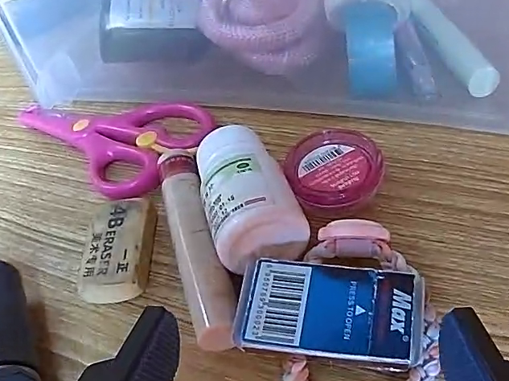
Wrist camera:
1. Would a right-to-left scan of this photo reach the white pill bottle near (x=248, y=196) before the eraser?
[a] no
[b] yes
[b] yes
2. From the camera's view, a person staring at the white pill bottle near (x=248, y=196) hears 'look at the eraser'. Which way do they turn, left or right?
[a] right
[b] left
[b] left
